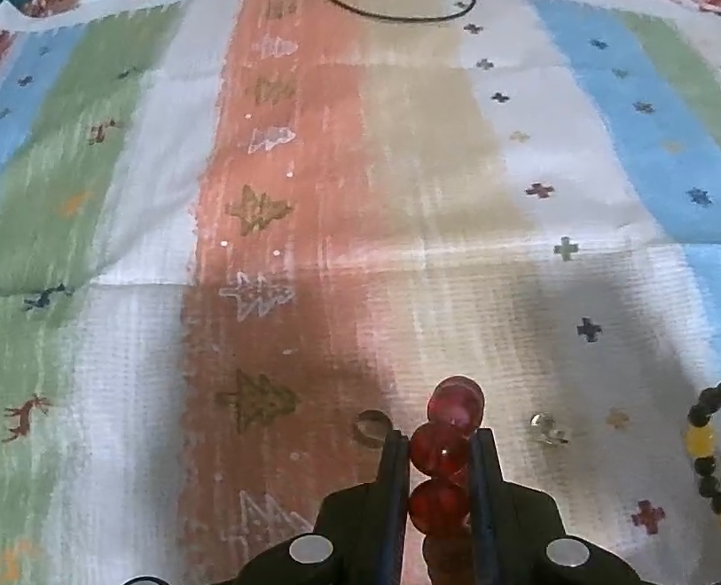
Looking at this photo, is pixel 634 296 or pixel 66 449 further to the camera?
pixel 634 296

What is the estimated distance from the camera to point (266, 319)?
301 mm

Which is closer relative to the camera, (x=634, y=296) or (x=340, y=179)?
(x=634, y=296)

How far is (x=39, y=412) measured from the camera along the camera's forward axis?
263 mm

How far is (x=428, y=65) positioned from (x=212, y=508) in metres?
0.390

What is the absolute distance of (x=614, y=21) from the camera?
53.8 centimetres

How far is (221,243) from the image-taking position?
33.1 centimetres

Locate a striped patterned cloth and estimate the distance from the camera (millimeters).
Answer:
[517, 158], 381 millimeters

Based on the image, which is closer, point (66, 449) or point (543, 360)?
point (66, 449)

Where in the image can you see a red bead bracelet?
(448, 446)

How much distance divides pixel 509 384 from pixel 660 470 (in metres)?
0.097

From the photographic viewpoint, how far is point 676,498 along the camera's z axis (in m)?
0.239

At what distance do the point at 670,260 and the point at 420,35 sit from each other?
1.031 feet

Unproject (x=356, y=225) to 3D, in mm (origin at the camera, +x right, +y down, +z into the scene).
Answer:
(-3, -42, 342)

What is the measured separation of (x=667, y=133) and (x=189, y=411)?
0.437 metres

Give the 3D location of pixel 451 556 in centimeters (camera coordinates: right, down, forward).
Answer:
(1.9, 5.8, 10.8)

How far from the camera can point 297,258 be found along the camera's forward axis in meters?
0.326

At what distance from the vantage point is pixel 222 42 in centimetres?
46.9

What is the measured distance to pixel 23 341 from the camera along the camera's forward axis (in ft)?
0.947
